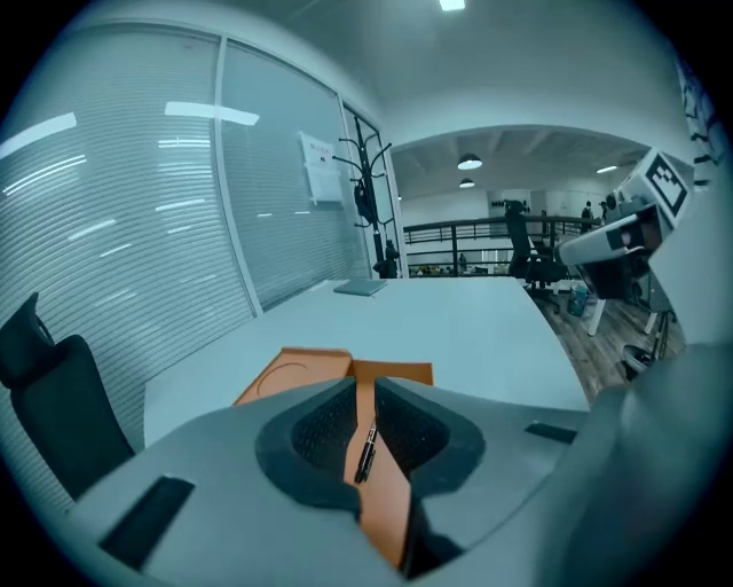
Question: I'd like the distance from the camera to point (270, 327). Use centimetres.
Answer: about 59.0 cm

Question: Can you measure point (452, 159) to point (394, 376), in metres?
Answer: about 4.780 m

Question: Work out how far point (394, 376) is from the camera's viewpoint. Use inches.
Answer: about 10.2 in

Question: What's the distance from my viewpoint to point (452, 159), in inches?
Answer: about 124.4 in

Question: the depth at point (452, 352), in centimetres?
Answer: about 32.0 cm

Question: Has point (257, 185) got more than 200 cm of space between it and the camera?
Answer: no

